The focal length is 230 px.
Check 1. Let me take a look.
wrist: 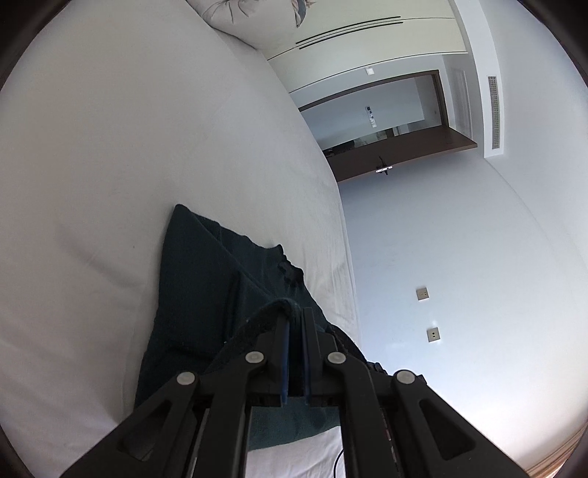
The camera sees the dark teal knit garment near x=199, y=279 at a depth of 0.22m.
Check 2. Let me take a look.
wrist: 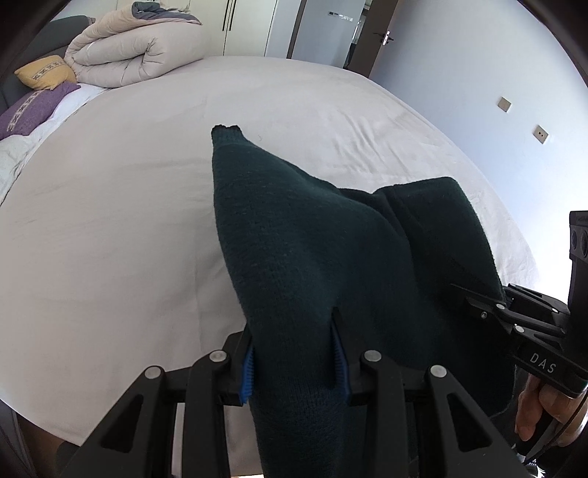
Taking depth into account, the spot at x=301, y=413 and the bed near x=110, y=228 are 0.27m apart.
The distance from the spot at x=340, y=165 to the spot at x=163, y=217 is 0.28m.
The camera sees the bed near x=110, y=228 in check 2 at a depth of 0.20m.
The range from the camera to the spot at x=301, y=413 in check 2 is 0.08m.
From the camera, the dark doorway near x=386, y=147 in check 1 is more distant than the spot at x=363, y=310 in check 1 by 0.53m.
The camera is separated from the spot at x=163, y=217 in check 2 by 0.22m.
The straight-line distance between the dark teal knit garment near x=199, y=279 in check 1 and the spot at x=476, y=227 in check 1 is 1.95m.
